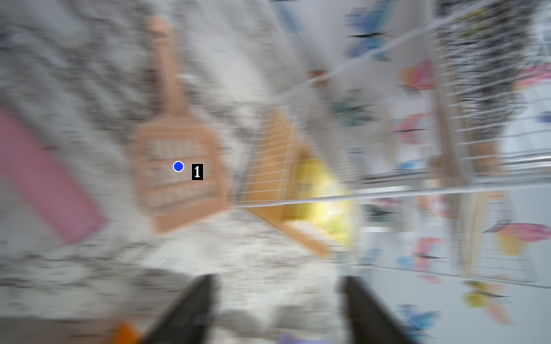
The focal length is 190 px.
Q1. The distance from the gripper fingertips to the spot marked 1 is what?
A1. 166 millimetres

